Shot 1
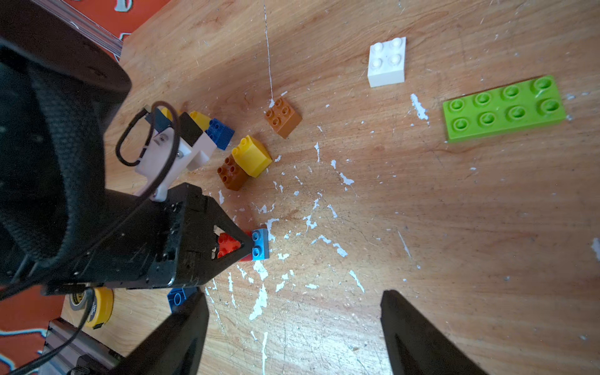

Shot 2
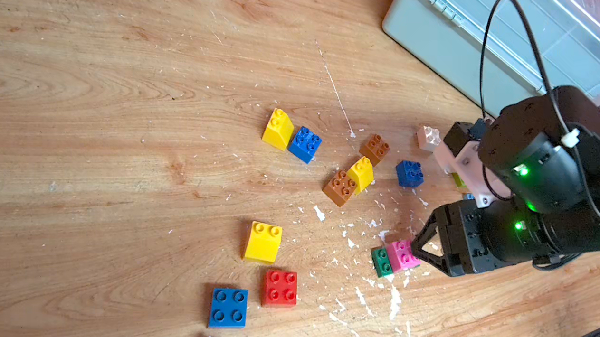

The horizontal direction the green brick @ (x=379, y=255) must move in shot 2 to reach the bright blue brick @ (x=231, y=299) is left.
